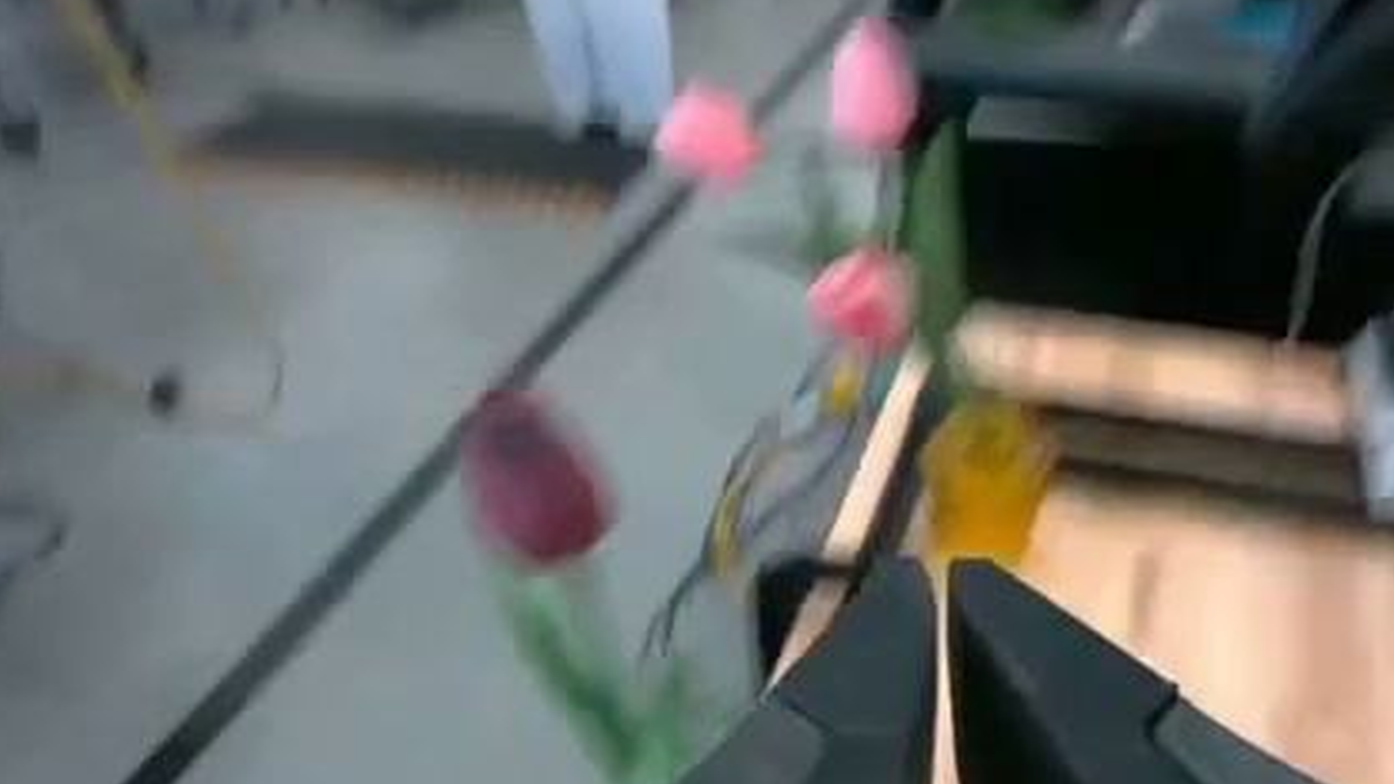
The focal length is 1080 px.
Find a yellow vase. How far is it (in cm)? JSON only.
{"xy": [985, 482], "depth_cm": 61.2}
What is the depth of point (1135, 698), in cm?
7.4
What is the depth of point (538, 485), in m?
0.261
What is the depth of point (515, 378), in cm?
229.2
